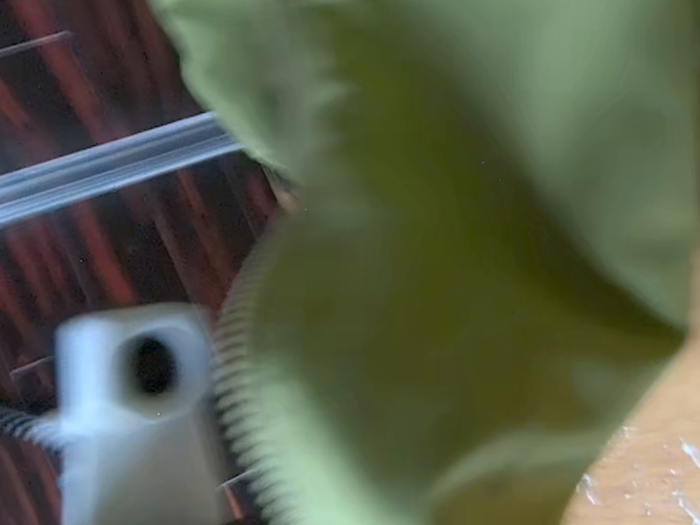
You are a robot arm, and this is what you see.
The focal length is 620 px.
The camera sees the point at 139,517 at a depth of nineteen centimetres.
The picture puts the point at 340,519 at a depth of fourteen centimetres.
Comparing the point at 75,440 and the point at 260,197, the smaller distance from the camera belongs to the point at 75,440.
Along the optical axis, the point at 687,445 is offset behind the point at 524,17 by three centimetres.
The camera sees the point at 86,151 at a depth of ninety-two centimetres.
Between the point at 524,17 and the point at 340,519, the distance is thirteen centimetres.
